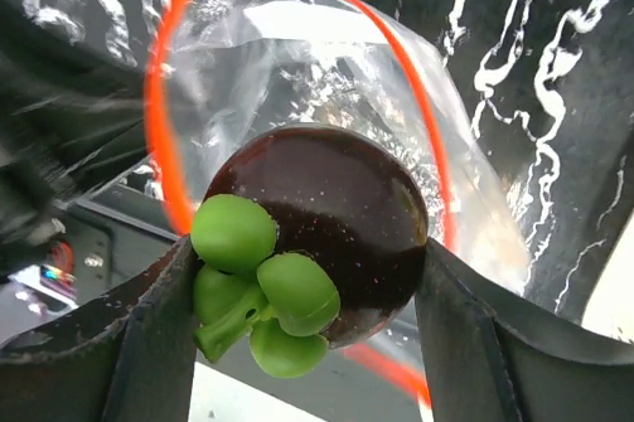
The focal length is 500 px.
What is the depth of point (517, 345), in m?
0.07
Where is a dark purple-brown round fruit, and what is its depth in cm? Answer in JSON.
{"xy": [333, 209], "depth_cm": 12.5}
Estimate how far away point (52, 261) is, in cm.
56.7
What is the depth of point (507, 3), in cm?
33.5
